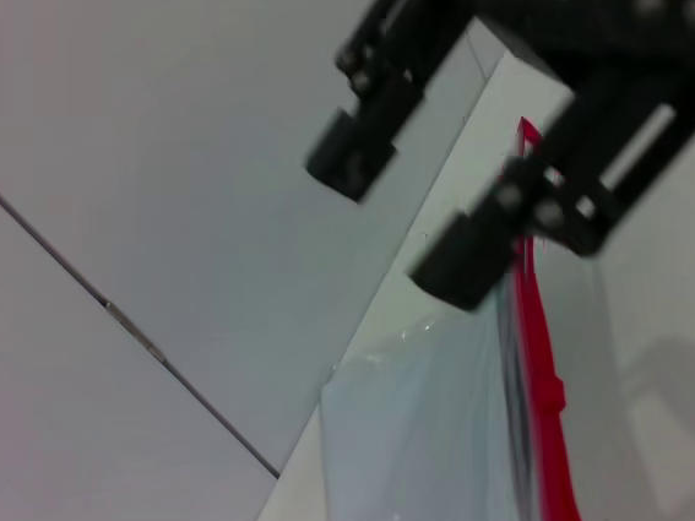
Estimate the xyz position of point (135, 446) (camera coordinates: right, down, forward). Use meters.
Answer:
(-0.109, 0.096, 0.385)

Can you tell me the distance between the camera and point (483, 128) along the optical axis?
62.9cm

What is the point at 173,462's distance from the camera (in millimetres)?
403

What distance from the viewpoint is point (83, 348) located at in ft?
1.188

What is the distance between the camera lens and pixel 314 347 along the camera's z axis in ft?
1.614

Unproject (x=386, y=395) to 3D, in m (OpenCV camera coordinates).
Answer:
(0.024, 0.084, 0.467)

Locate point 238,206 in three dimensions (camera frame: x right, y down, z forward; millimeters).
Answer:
(-65, -32, 441)

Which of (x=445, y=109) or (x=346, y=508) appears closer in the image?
(x=346, y=508)

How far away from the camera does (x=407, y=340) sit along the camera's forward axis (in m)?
0.491

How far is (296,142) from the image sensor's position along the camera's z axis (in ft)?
1.576

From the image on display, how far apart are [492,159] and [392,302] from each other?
0.149 m

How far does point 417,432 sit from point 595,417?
10.1cm

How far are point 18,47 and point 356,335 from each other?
0.283m

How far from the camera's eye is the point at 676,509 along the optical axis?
0.329 meters

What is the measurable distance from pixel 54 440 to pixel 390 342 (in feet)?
0.737

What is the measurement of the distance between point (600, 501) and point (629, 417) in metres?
0.047

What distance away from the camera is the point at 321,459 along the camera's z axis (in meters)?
0.460

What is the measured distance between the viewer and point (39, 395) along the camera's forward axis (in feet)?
1.132

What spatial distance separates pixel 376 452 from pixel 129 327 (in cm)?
16.2

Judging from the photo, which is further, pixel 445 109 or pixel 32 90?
pixel 445 109
